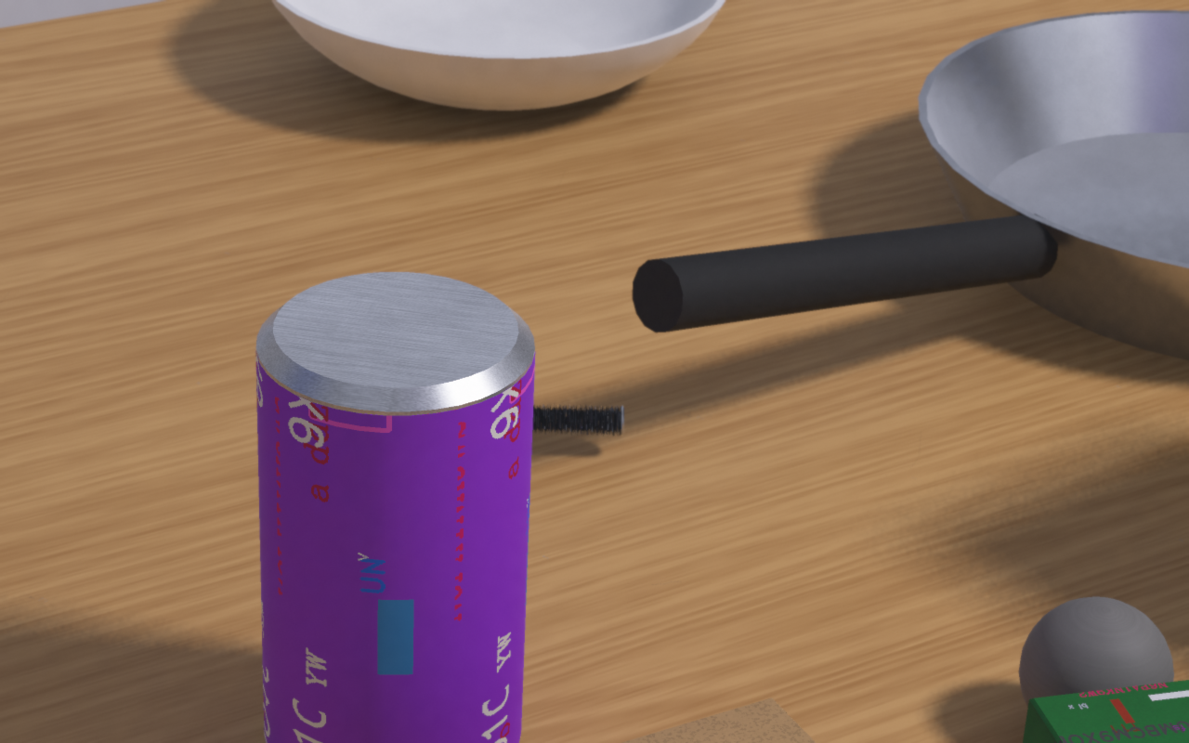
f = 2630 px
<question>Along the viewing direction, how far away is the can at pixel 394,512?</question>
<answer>Its depth is about 60.8cm.</answer>
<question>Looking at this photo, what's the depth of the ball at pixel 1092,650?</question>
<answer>The depth is 66.9cm.</answer>
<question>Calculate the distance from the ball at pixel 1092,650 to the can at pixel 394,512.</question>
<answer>About 18.8cm apart.</answer>
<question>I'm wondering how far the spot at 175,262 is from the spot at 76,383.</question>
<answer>~8.9cm</answer>
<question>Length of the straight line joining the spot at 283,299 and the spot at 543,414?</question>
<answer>That's roughly 13.3cm.</answer>
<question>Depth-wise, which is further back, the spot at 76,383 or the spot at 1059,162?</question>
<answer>The spot at 1059,162, I'd say.</answer>
